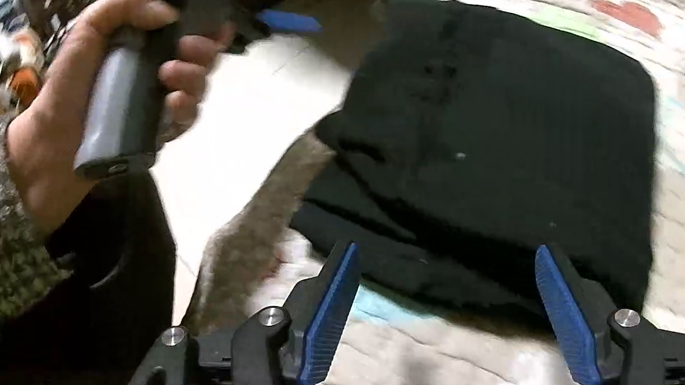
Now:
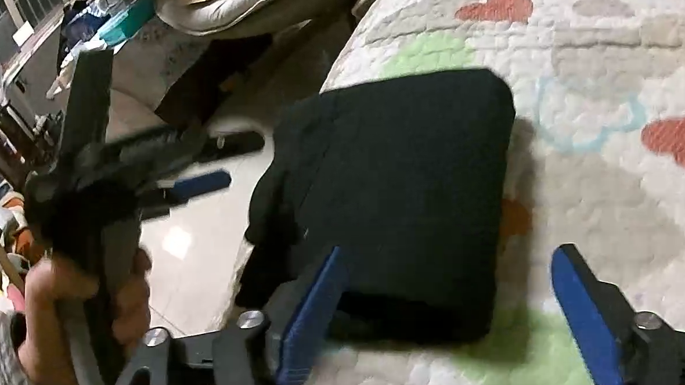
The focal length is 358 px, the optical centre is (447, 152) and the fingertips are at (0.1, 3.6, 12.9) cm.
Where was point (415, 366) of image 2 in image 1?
[519, 356]
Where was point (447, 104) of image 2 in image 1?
[601, 77]
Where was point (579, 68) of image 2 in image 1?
out of view
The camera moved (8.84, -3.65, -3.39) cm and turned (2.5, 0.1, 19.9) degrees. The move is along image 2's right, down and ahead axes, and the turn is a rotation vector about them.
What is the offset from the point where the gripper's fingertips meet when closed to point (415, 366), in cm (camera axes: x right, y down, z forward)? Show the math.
In image 1: (519, 356)
Lens distortion: too large to triangulate
Depth: about 18.5 cm
Right of the camera: about -1.9 cm
Down from the camera: about 12.7 cm
Offset = (right, down, depth) - fingertips = (-1.9, 12.7, 18.5) - (0.1, 3.6, 12.9) = (-2.0, 9.1, 5.6) cm
Is that point where the fingertips would close? no
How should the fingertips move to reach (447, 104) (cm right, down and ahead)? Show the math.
In image 1: (601, 77)
Lens distortion: too large to triangulate
Depth: about 23.9 cm
Right of the camera = (x - centre x) * depth / focal length = (447 - 447) * 23.9 / 358 = 0.0 cm
Down from the camera = (y - centre y) * depth / focal length = (104 - 152) * 23.9 / 358 = -3.2 cm
Offset = (right, down, depth) - fingertips = (0.0, -3.2, 23.9) - (0.1, 3.6, 12.9) = (-0.1, -6.8, 11.0) cm
Is that point where the fingertips would close? no
